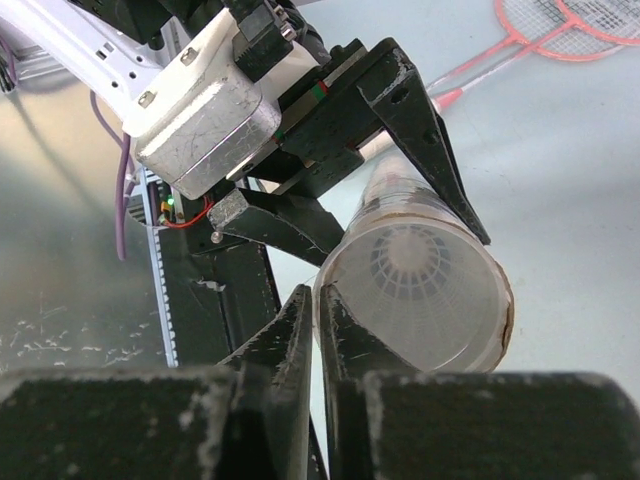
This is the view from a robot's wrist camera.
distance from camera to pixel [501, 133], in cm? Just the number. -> 56.0
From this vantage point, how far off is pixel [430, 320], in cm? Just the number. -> 16.4
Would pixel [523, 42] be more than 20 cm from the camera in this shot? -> Yes.
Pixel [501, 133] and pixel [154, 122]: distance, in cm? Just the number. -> 52.9
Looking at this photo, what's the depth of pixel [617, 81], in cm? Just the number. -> 58.3
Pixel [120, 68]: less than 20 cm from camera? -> No.
